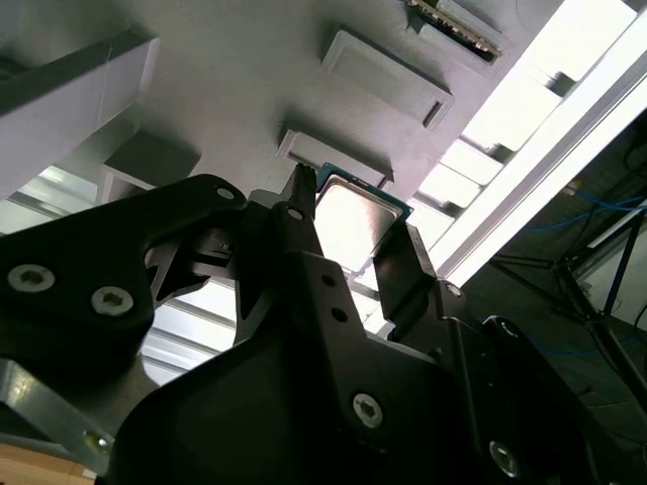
Q: What depth does the camera see pixel column 51, row 116 at, in centimeters?
A: 12.1
Q: Camera distance of pixel column 23, row 210, in centimeters?
A: 24.5
Q: How distant is pixel column 637, row 270 from pixel column 51, row 116, in centimeters?
A: 145.0
Q: Guess how far pixel column 424, row 104 is from the lens. Measure in centimeters.
A: 17.7
Q: Is pixel column 359, row 26 nearer to the point the photo was taken from than pixel column 637, row 270? Return a boolean.
A: true
Q: is pixel column 302, row 140 further away than 40 centimetres from cam
Return a boolean.
A: false
